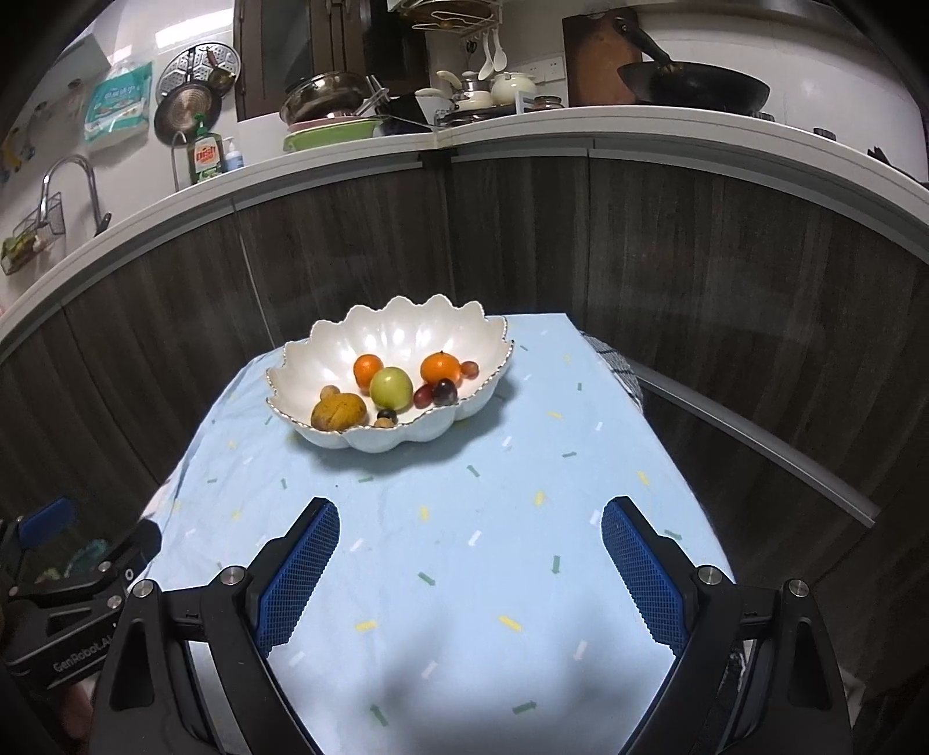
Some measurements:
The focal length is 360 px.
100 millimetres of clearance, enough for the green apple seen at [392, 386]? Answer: Yes
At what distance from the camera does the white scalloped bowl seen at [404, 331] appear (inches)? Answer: Approximately 19.3 inches.
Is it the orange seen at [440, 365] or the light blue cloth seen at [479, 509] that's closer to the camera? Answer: The light blue cloth is in front.
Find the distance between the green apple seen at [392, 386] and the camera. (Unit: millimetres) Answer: Depth: 370 millimetres.
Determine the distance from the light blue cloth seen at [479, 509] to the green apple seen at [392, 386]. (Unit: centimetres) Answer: They're about 16.1 centimetres apart.
